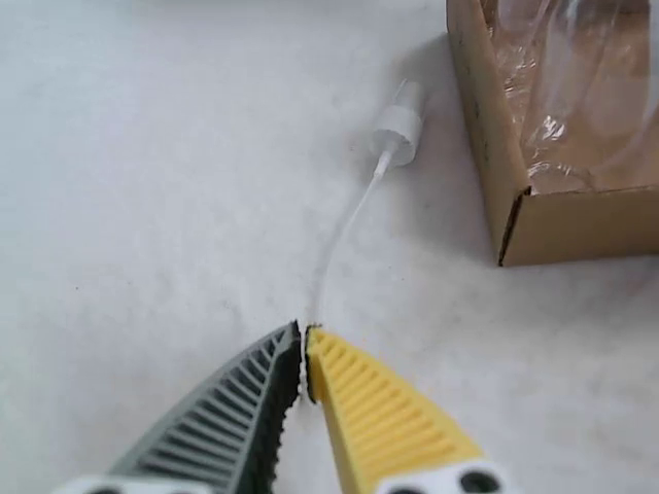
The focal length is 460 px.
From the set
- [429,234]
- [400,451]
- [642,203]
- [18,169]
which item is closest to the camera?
[400,451]

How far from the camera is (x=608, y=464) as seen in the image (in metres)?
0.148

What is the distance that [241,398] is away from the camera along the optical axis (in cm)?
10.2

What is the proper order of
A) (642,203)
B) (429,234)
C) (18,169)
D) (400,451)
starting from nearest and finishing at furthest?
(400,451) < (642,203) < (429,234) < (18,169)

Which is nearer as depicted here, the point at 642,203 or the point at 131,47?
the point at 642,203

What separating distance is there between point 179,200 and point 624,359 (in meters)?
0.204

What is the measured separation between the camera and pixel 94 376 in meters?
0.198

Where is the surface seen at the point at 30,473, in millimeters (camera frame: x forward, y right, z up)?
(183, -119, -89)

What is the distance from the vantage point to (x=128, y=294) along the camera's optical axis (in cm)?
21.5

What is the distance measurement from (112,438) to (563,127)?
229mm

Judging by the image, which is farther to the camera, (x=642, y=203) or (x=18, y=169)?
(x=18, y=169)

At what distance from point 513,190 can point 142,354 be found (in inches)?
6.32

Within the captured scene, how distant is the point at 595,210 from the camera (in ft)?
0.489

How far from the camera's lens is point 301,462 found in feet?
0.548

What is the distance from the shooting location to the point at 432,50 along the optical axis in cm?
25.4

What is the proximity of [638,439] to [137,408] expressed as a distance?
181 millimetres

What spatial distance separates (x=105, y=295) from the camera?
0.712ft

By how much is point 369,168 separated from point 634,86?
0.406 ft

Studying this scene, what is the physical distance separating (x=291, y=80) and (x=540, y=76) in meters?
0.129

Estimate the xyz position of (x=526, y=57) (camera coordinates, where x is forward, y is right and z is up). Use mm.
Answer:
(226, 94, 93)

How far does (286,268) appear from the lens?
0.206 meters

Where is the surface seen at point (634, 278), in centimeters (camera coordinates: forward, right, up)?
(17.6, 11.4, -1.1)

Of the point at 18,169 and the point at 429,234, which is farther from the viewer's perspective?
the point at 18,169
